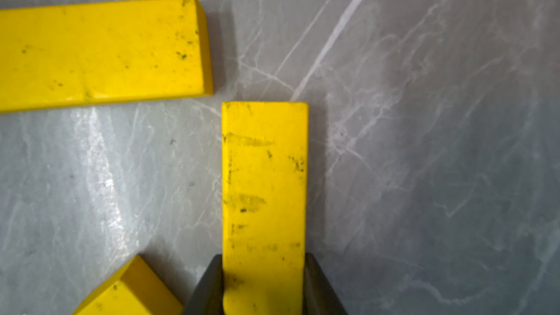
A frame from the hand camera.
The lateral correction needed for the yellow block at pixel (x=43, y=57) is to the left.
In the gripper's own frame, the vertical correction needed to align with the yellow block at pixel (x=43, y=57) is 7.5 cm up.
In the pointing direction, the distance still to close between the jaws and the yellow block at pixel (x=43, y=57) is 1.3 cm.
